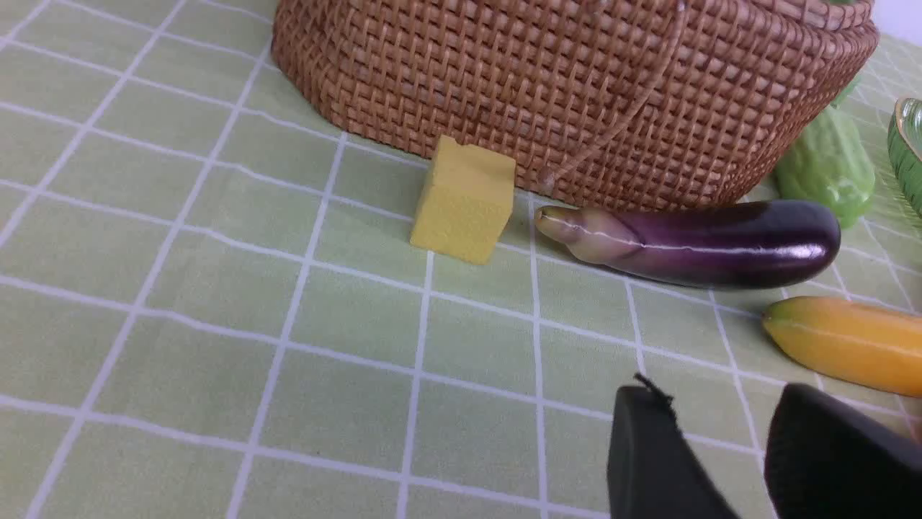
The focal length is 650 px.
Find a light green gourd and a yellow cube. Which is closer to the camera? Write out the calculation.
Light green gourd: at (824, 170), depth ≈ 39.0 cm
Yellow cube: at (465, 200), depth ≈ 25.9 cm
Compare the depths: 25.9 < 39.0
Closer to the camera: yellow cube
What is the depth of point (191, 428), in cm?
19.0
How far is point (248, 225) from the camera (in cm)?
25.2
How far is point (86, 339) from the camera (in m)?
0.197
